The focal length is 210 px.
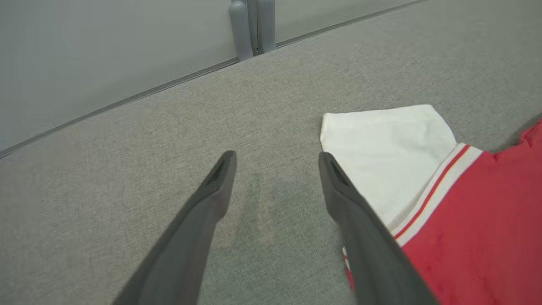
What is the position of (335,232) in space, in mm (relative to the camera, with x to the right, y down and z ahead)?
(55, 75, 175)

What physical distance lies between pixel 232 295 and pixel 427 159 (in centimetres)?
21.4

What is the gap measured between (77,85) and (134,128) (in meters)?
0.381

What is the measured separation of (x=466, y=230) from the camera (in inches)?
6.73

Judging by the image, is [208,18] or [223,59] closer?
[208,18]

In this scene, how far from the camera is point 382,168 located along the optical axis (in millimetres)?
194

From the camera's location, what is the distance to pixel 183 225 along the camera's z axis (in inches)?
2.56

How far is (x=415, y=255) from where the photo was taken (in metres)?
0.163

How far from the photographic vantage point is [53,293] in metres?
0.154

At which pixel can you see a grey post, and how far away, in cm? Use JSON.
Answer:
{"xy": [252, 25], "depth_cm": 50.0}

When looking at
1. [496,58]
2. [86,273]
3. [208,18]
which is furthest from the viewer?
[208,18]

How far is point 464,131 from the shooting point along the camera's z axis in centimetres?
21.4

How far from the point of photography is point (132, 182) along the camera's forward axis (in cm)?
18.6

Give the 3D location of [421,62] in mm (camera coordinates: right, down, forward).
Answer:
(185, -101, 248)

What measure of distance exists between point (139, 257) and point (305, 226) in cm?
14.0

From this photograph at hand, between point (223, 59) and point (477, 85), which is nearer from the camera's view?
point (477, 85)

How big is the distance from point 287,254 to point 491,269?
166mm

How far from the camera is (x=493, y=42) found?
27.0cm
